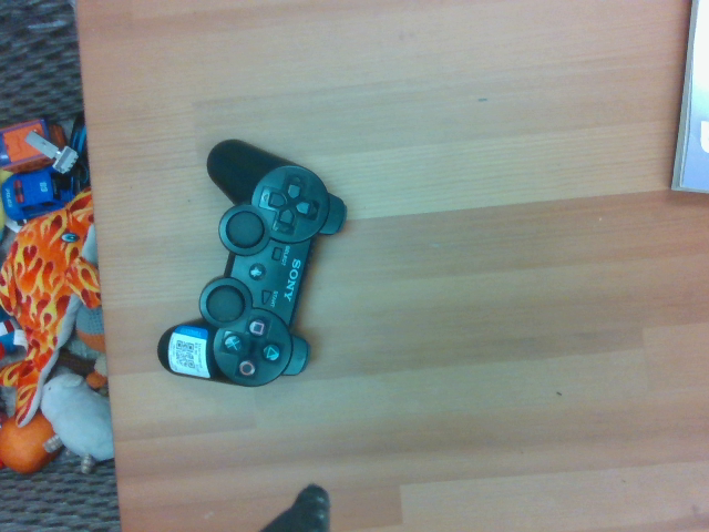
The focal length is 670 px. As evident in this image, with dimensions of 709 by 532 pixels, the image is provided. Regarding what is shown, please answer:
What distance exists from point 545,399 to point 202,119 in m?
0.274

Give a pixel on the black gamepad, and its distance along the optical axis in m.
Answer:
[257, 283], 0.385 m

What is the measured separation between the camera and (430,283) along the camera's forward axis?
1.370 ft

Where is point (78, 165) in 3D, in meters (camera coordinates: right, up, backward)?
(-0.353, 0.119, -0.860)

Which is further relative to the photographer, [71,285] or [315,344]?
[71,285]

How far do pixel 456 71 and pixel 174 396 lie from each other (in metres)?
0.267

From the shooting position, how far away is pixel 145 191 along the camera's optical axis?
419mm

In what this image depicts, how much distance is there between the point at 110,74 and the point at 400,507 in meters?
0.322

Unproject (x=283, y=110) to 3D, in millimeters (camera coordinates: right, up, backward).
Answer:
(-45, 93, -418)

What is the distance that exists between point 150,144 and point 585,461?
332mm

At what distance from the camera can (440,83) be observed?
418 mm

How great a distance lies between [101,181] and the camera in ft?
1.379

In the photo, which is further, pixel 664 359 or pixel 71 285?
pixel 71 285

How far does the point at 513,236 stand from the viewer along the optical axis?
1.368 ft

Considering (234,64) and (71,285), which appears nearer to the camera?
(234,64)

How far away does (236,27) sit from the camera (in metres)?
0.419

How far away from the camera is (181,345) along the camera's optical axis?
0.380m

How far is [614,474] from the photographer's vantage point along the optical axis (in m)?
0.415
